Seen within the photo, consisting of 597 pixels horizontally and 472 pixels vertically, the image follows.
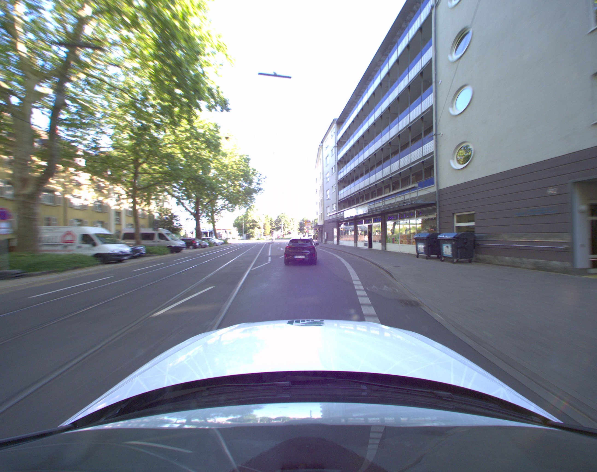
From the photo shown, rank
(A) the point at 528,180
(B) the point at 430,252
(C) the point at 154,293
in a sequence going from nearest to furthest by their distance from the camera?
(C) the point at 154,293 → (A) the point at 528,180 → (B) the point at 430,252

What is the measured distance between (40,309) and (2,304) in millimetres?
1789

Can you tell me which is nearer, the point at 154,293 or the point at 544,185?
the point at 154,293

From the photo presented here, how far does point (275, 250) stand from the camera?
954 inches

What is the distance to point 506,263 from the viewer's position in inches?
362

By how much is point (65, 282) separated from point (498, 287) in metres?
14.6

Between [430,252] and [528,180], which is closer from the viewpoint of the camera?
[528,180]

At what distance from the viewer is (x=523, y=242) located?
28.0ft

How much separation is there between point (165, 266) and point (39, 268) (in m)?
4.90

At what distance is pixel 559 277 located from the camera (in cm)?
683

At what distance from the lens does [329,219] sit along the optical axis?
3600 cm

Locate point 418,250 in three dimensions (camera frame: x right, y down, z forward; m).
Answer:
(6.69, 0.91, 12.91)

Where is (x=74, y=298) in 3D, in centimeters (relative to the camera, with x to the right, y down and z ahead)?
(-603, 166, 591)

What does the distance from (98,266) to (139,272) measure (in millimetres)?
4960

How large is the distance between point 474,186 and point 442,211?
2199 mm

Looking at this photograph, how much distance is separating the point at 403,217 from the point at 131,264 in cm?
2081

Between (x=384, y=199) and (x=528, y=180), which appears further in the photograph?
(x=384, y=199)

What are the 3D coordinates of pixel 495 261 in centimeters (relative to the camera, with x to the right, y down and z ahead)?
(830, 112, 964)

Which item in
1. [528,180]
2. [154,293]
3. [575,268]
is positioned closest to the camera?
[154,293]

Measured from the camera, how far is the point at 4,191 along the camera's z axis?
19853mm

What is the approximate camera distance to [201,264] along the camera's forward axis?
12611 millimetres

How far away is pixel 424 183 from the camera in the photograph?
14027mm

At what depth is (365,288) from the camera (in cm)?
669
